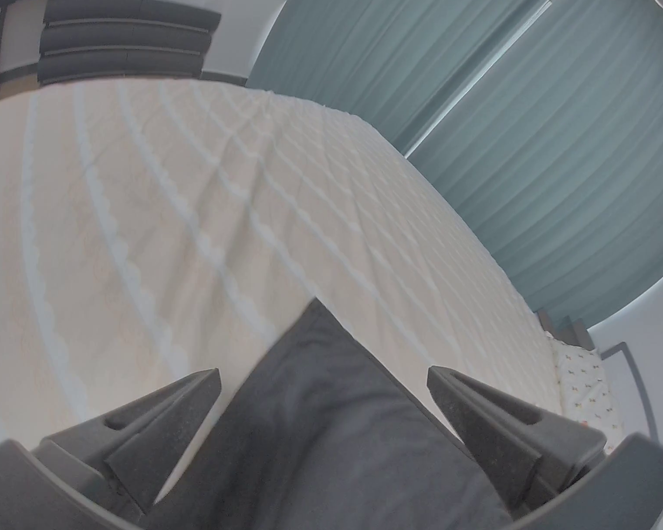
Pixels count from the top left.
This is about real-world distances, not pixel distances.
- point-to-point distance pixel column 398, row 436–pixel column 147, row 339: 24.0 cm
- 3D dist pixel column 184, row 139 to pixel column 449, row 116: 140.2 cm
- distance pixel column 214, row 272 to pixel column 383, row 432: 21.9 cm
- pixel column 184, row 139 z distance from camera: 26.2 cm
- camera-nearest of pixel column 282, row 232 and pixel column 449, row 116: Pixel column 282, row 232
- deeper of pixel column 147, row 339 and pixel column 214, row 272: Pixel column 214, row 272
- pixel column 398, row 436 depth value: 19.0 cm
